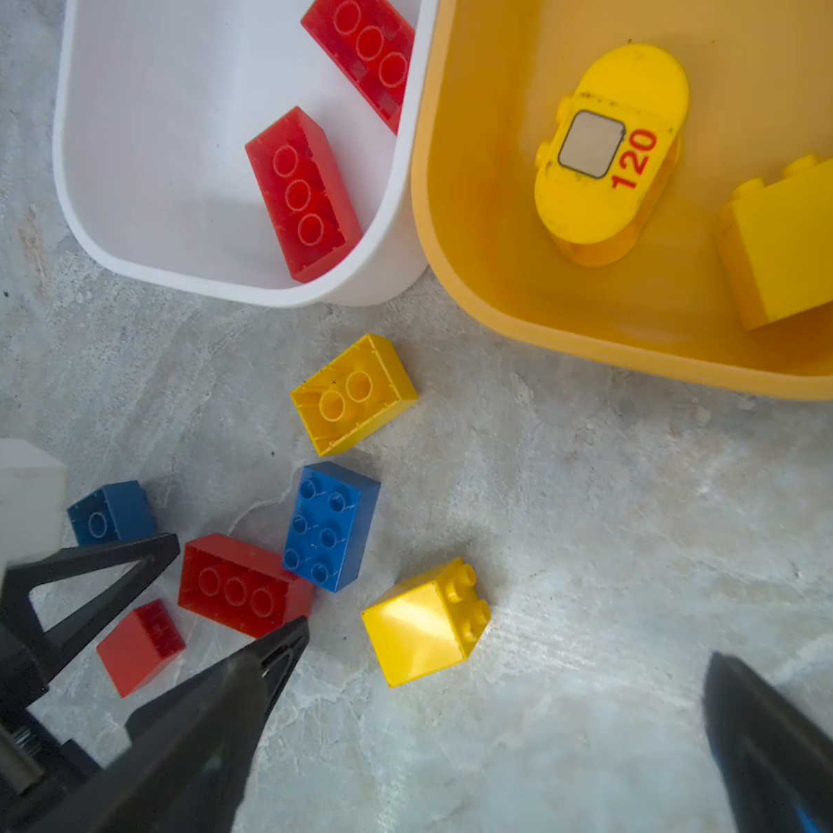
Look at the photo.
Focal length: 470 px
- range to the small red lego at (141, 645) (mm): 254
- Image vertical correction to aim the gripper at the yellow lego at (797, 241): up
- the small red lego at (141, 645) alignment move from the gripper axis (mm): left 184, then down 131
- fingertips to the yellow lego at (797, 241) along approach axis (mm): 90
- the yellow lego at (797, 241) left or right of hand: right
